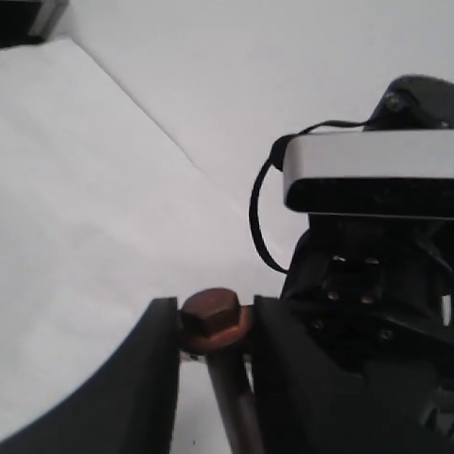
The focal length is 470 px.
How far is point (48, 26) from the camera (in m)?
0.821
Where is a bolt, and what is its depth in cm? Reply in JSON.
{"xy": [211, 311], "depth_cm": 10.7}
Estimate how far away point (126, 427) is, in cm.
6.5
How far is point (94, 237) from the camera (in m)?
0.551
